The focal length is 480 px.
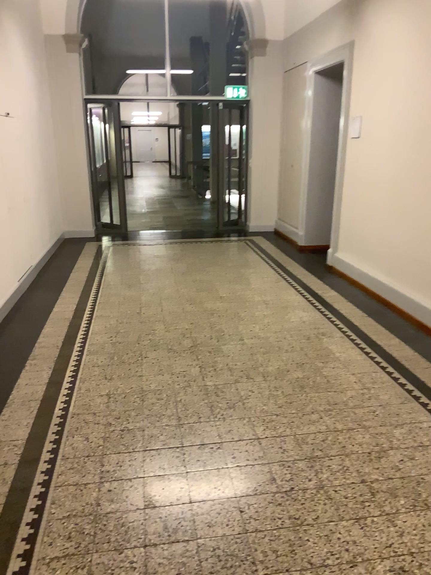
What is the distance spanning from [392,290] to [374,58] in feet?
7.06

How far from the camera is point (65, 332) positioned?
387 cm

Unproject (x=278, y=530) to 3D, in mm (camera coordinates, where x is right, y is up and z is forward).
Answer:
(255, -997, 1907)

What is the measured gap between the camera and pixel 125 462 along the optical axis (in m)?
2.31

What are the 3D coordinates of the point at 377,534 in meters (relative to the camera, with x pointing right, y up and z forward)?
(0.65, -1.01, 1.89)

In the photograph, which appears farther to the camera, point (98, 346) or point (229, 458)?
point (98, 346)

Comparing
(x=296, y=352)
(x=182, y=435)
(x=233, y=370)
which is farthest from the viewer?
(x=296, y=352)

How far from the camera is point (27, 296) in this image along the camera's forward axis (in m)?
4.67

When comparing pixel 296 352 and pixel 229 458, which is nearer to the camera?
pixel 229 458

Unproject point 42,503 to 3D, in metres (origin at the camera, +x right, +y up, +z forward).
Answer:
(-0.74, -0.96, 2.06)

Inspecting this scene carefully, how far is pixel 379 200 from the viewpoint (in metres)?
4.47

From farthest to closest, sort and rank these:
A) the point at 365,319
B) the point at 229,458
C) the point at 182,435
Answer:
1. the point at 365,319
2. the point at 182,435
3. the point at 229,458

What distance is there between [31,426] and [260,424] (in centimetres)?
125

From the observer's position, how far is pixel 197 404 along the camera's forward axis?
112 inches

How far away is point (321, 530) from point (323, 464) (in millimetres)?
410

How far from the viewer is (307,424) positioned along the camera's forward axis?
2.63 metres

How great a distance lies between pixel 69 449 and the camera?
2418 millimetres

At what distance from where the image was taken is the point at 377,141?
4430 millimetres

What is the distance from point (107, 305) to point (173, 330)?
2.88 ft

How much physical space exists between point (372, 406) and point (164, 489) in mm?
1351

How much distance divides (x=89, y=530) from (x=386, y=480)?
1320mm

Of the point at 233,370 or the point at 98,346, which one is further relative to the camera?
the point at 98,346

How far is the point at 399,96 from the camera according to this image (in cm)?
414
